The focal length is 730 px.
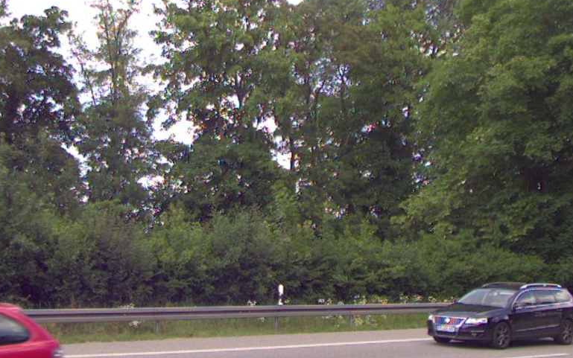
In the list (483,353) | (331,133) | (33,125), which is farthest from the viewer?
(331,133)

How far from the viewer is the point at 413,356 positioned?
15.3m

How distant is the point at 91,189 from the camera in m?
39.5

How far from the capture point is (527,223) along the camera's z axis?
3444 cm

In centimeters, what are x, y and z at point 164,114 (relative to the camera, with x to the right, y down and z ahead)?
(-813, -410, 4868)

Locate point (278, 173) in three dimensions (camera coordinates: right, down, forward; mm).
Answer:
(-613, -314, 44867)

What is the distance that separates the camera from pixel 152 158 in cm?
4309

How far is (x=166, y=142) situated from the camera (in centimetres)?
4256

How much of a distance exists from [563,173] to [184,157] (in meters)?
20.8

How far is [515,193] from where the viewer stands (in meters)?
33.7

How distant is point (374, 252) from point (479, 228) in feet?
28.7

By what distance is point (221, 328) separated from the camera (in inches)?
764

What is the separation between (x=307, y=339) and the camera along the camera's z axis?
17.7 m

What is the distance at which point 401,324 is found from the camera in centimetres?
2300

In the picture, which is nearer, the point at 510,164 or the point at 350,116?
the point at 510,164

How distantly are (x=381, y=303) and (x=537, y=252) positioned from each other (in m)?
11.0

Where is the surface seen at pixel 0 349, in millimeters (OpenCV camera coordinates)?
(-2555, 1459, 6167)

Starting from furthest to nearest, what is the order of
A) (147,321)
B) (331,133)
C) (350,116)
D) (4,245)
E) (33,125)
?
(331,133) → (350,116) → (33,125) → (4,245) → (147,321)

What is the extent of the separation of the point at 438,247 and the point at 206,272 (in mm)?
11569

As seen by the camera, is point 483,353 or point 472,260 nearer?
point 483,353

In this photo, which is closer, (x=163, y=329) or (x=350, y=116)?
(x=163, y=329)

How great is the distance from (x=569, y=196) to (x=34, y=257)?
2407 centimetres

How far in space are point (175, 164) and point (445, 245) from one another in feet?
61.3
